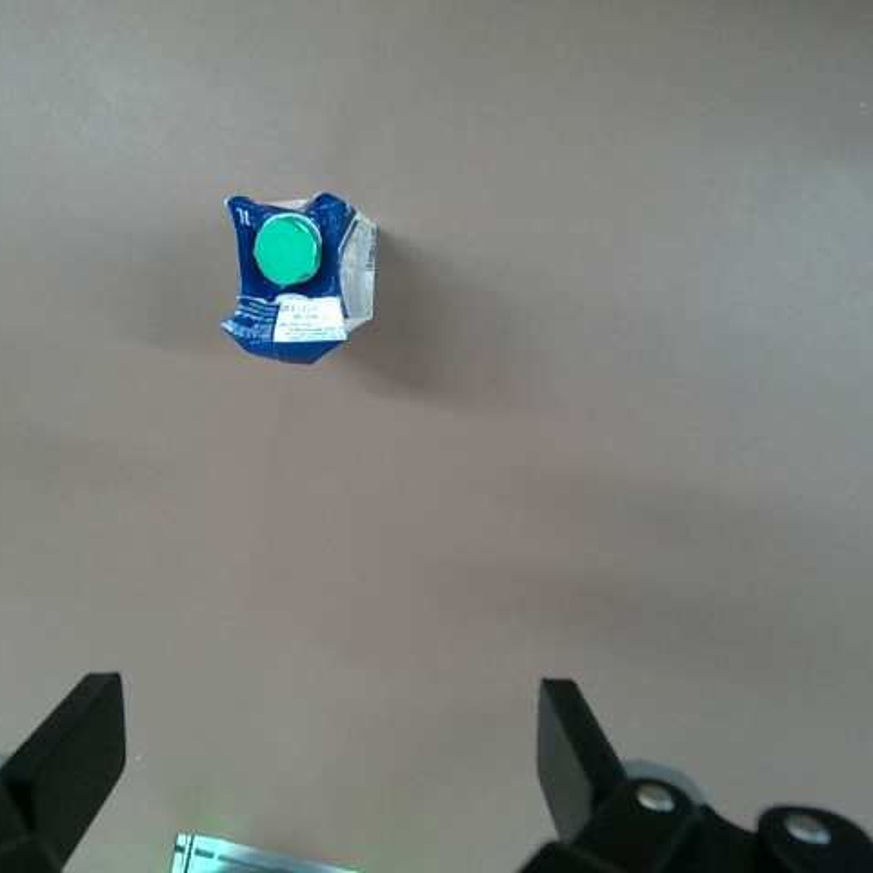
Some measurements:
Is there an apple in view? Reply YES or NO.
NO
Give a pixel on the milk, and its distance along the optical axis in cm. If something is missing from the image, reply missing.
(295, 275), 33.5 cm
